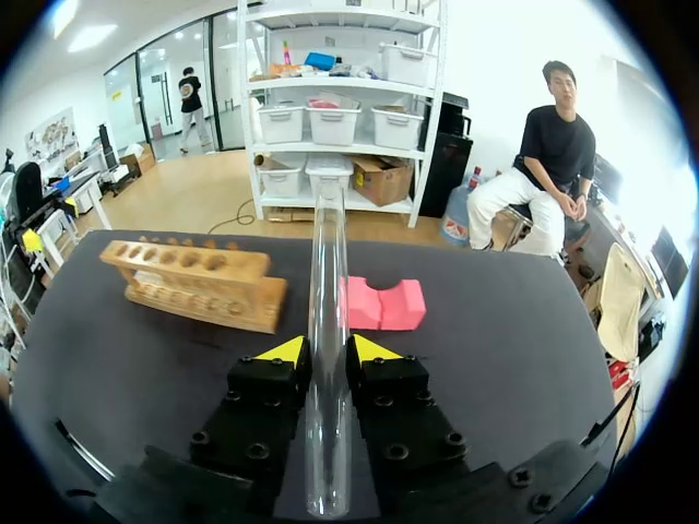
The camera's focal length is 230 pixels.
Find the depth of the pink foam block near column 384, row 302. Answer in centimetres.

24.1

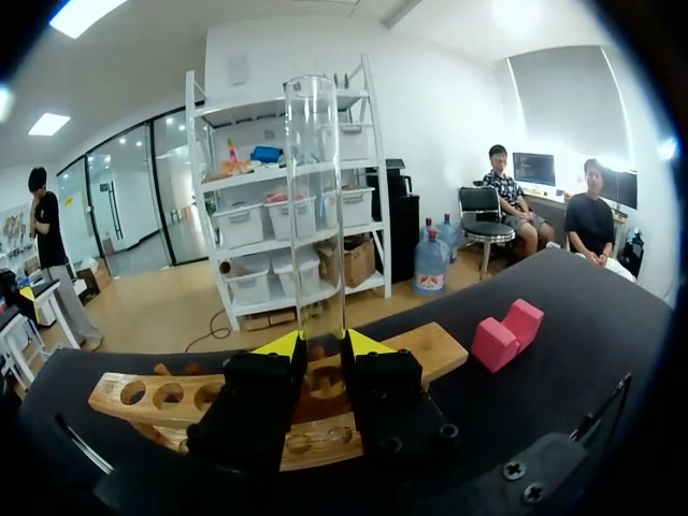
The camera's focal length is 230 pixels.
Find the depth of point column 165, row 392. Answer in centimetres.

8.1

